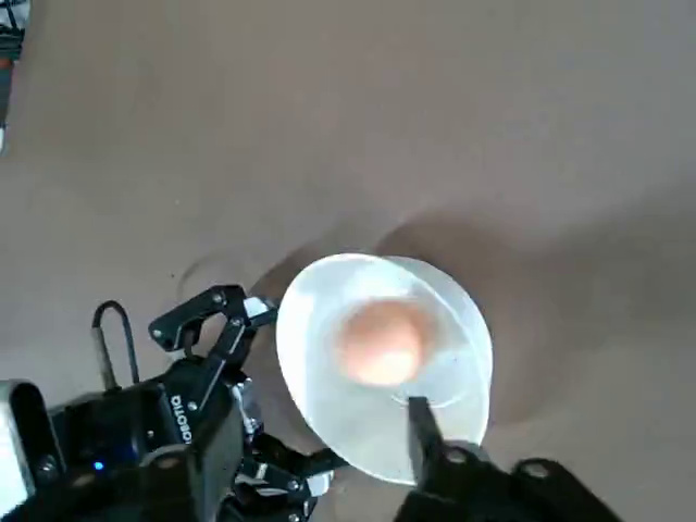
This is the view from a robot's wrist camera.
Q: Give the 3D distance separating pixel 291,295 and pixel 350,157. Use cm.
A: 8.7cm.
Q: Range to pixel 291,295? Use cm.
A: 20.8cm.
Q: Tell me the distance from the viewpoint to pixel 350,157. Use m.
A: 0.238m.
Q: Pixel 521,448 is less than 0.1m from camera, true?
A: No.
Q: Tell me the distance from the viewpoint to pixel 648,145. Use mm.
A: 159mm.
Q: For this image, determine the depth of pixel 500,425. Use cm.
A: 22.4cm.
